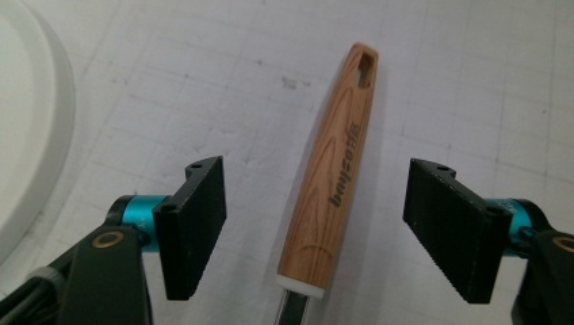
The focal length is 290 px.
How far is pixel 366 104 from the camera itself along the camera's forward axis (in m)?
0.138

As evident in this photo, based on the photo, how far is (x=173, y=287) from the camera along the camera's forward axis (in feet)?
0.243

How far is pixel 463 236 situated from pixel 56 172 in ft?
0.568

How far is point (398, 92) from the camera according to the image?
6.19 inches

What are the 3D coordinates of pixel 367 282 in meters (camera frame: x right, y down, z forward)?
(0.036, 0.053, 0.130)

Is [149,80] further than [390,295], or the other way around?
[149,80]

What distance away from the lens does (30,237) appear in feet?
0.447

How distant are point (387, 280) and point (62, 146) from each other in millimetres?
169

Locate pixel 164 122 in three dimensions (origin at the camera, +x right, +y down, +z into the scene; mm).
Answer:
(-64, -21, 153)

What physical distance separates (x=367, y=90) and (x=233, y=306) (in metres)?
0.116

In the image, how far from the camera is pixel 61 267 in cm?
6.4

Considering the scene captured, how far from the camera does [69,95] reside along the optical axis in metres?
0.154

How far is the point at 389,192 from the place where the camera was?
142 mm

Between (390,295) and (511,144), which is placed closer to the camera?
(390,295)

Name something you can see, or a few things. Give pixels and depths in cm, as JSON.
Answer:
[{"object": "whisk", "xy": [335, 168], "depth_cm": 12.3}]

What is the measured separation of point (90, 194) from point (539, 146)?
8.89 inches

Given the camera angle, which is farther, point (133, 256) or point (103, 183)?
point (103, 183)

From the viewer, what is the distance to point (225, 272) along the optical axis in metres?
0.132
